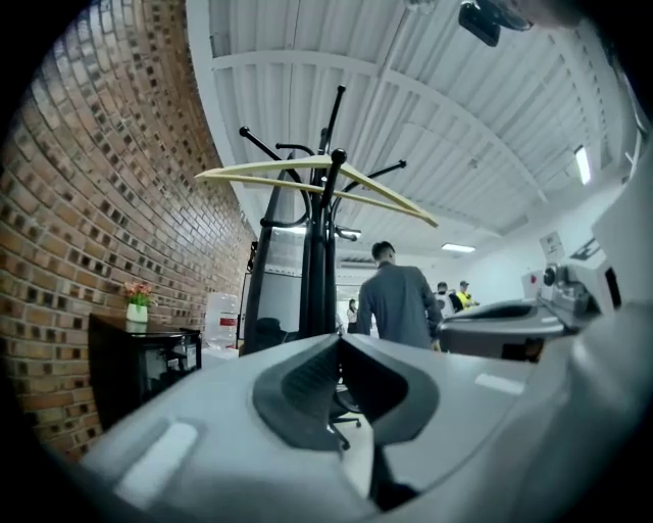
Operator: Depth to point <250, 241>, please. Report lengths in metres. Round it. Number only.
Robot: 2.1
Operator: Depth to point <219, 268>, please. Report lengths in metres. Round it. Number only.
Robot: 1.3
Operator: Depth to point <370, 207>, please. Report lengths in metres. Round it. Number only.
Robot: 2.4
